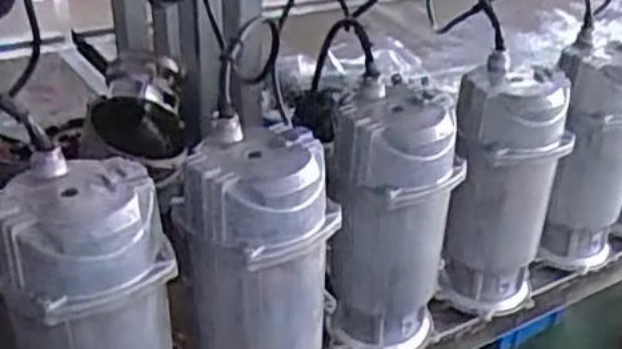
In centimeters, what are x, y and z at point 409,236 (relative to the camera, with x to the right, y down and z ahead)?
(10.5, 6.6, 86.9)

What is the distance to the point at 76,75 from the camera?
1.756 meters

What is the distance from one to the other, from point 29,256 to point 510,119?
0.511 meters

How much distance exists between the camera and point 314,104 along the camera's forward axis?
1353 mm

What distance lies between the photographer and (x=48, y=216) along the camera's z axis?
2.217 feet

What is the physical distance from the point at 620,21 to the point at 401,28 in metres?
0.543

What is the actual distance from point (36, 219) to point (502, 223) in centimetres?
52.8

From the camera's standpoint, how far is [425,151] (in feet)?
2.644

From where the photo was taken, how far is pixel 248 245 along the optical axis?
0.711 meters

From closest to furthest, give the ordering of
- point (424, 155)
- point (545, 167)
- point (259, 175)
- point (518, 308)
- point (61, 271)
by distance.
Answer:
point (61, 271) → point (259, 175) → point (424, 155) → point (545, 167) → point (518, 308)

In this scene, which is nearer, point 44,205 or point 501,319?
point 44,205

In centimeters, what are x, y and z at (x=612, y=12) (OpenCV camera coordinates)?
(72.6, -39.3, 194.0)

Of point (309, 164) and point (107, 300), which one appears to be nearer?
point (107, 300)

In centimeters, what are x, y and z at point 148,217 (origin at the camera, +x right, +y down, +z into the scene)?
(-13.0, 3.6, 68.9)

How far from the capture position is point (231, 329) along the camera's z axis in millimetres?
783

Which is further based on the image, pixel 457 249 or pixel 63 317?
pixel 457 249

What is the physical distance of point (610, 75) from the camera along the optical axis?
989 millimetres

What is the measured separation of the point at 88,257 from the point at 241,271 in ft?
0.440

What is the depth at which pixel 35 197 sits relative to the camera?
698mm

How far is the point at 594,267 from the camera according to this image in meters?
1.109

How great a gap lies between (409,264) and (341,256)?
0.266 ft

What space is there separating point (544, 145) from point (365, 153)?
227 millimetres

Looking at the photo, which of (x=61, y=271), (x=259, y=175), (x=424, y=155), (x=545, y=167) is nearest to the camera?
(x=61, y=271)
